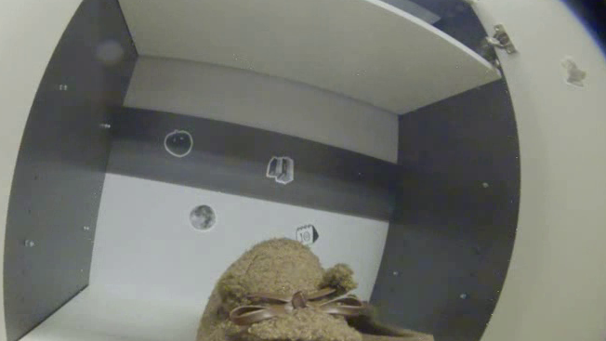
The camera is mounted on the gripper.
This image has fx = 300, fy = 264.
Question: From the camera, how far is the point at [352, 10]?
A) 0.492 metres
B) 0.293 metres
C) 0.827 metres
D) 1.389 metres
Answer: A) 0.492 metres

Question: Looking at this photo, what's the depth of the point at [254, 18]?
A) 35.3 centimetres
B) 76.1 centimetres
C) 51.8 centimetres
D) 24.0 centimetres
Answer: C) 51.8 centimetres

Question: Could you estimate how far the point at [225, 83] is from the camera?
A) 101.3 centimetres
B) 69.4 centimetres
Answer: B) 69.4 centimetres

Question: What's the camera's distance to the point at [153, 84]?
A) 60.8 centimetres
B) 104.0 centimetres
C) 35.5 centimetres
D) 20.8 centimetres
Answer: A) 60.8 centimetres

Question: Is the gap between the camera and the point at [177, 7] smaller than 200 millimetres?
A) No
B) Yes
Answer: A) No

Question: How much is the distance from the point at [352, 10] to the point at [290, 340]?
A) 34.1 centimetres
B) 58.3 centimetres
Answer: B) 58.3 centimetres

